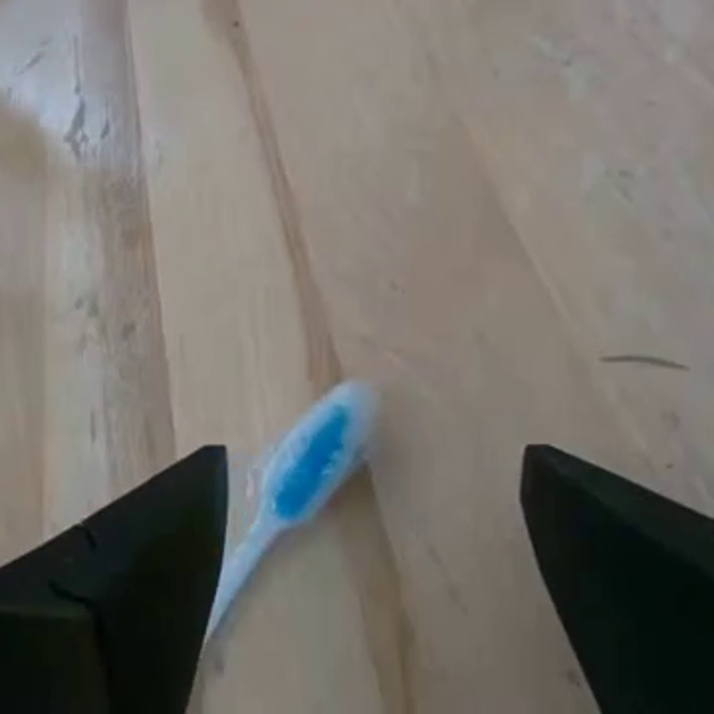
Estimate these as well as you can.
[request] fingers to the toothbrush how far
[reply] 0.9 inches.
